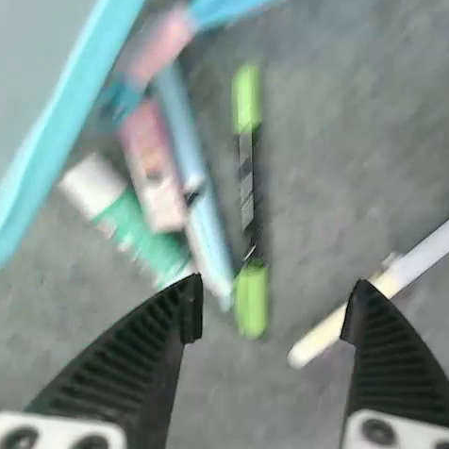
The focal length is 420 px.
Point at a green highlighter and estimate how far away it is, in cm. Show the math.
Location: (253, 281)
Edge pixels: (248, 65), (252, 338)
Span in the image = sqrt((252 - 248)**2 + (338 - 65)**2) = 273 px
Physical span ~ 14.6 cm
Distance = focal length * physical span / span in the image = 420 * 14.6 / 273 = 22.5 cm
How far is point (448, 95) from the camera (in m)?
0.200
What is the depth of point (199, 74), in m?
0.194
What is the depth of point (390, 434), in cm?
7.4
